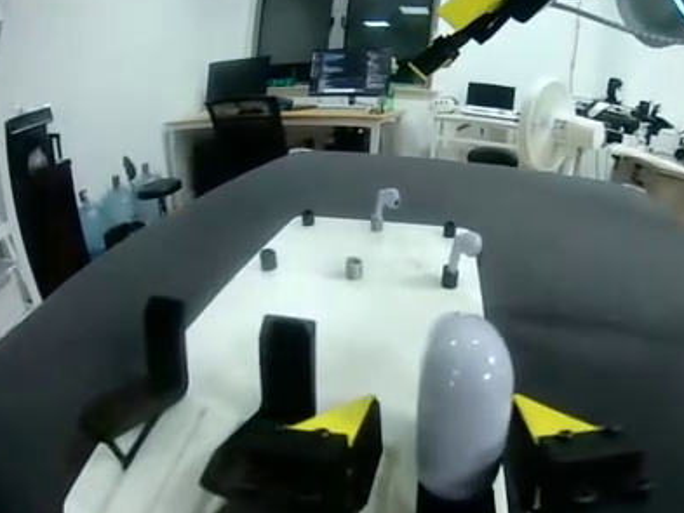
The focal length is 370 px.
what's the real distance the white board near (394, 315) to the black stand near (456, 512)
A) 5.0 in
B) 9.9 in
A
what's the real distance the spot at (470, 299) to the spot at (174, 33)
A) 117.6 in
B) 53.6 in
A
what's the real distance the spot at (667, 395) to the spot at (676, 54)
A) 123.9 in
B) 189.8 in
A
what's the real distance the spot at (429, 402) to the spot at (559, 73)
A) 115.9 in
B) 191.1 in
A
Looking at this photo, what's the depth of the white board near (394, 315)?
A) 7.7 in
B) 12.7 in
A
please estimate depth for the spot at (429, 402)
A) 6.6 in
B) 14.3 in
C) 3.1 in
D) 30.9 in
C
